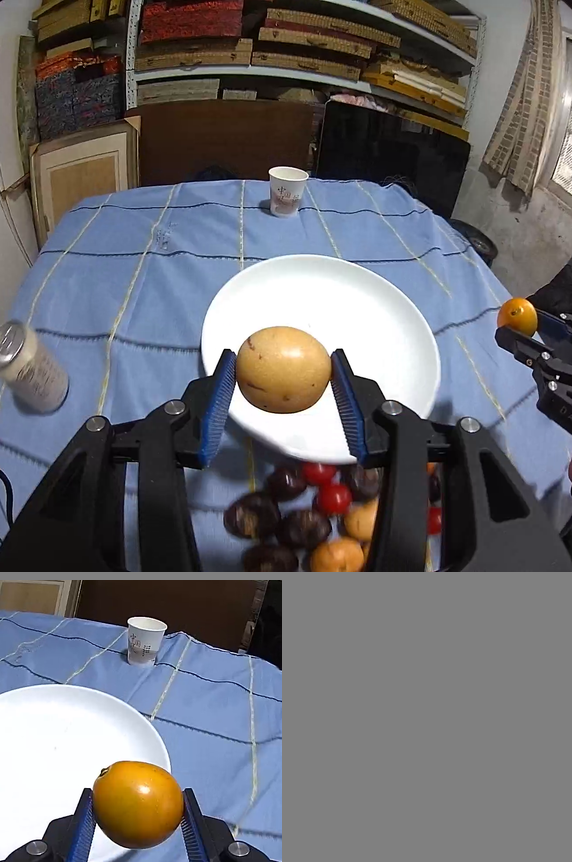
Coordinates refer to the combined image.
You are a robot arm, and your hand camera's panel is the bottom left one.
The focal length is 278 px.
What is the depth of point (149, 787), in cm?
10.6
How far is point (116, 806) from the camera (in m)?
0.103
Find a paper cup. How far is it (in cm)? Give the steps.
Position in the image: (145, 641)
Edges: (127, 639), (161, 641)
Apparent span = sqrt((161 - 127)**2 + (641 - 639)**2) = 34 px
True span ~ 6.2 cm
Depth = focal length * true span / apparent span = 278 * 6.2 / 34 = 50.7 cm
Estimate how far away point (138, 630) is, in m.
0.468
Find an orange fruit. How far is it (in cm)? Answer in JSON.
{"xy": [138, 802], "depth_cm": 10.3}
